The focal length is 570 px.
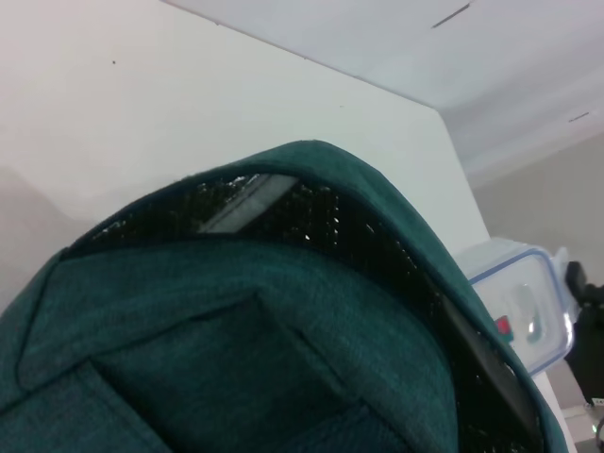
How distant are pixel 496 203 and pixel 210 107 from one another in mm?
1289

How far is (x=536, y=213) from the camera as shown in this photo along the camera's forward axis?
153.1 cm

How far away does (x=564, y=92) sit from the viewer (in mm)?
977

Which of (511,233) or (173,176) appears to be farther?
(511,233)

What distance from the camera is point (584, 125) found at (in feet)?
4.128

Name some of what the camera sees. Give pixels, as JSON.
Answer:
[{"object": "lunch box", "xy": [524, 302]}, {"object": "bag", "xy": [237, 322]}]

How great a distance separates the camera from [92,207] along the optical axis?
32.5 cm

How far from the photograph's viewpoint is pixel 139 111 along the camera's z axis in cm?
38.1

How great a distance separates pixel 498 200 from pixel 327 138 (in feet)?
3.689

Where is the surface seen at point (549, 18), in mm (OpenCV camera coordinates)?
(292, -243, 669)

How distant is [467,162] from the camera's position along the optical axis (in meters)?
1.266

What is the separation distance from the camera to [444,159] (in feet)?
2.716

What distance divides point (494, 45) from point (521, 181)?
924 millimetres

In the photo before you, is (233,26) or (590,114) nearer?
(233,26)

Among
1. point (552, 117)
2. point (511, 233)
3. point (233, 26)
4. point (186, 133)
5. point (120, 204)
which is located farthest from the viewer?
point (511, 233)

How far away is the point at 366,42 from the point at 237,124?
207 mm

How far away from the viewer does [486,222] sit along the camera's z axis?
1.597m

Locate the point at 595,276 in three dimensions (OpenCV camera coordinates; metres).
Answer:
(0.760, 0.123, 1.475)
